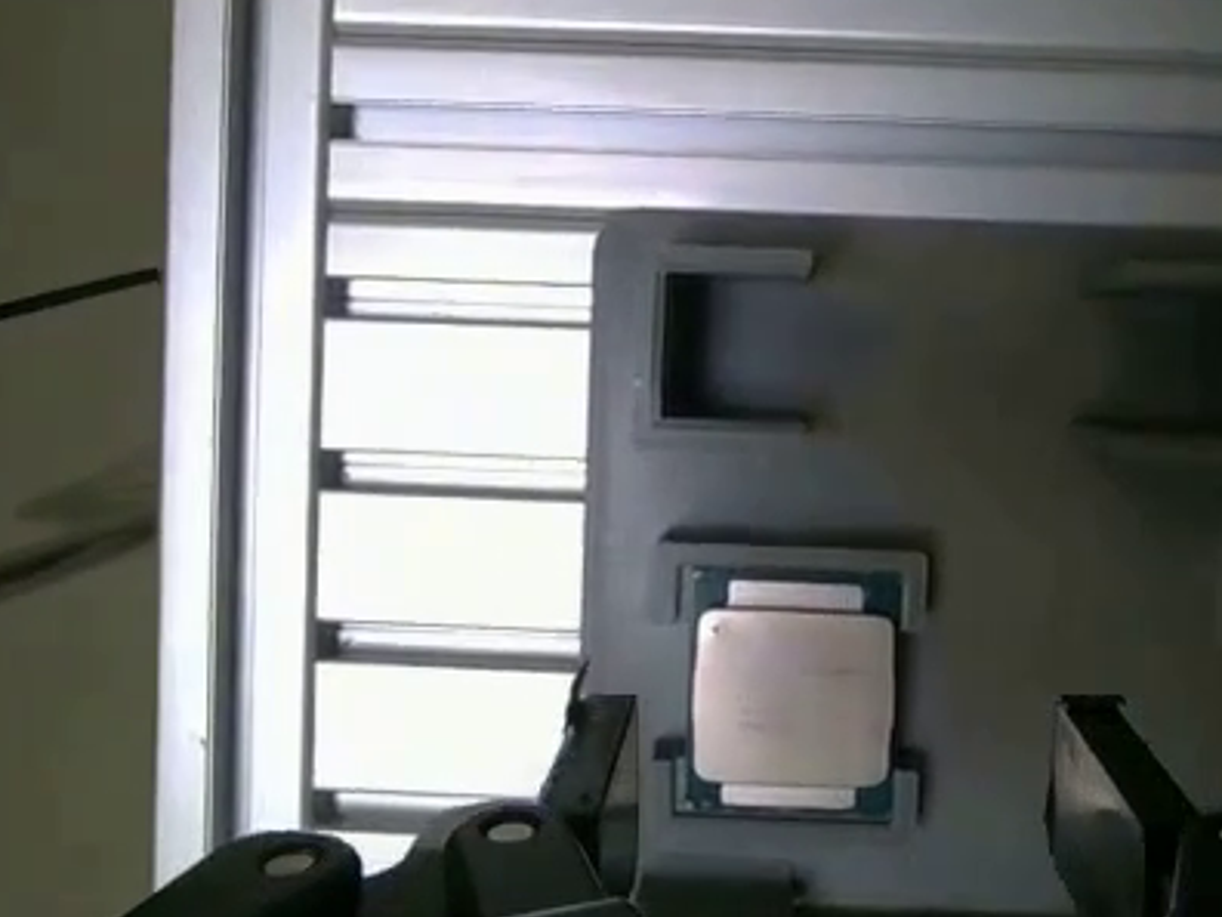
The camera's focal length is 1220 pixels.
| the small square silvery cpu located at [794, 686] grip opening | 4 cm |
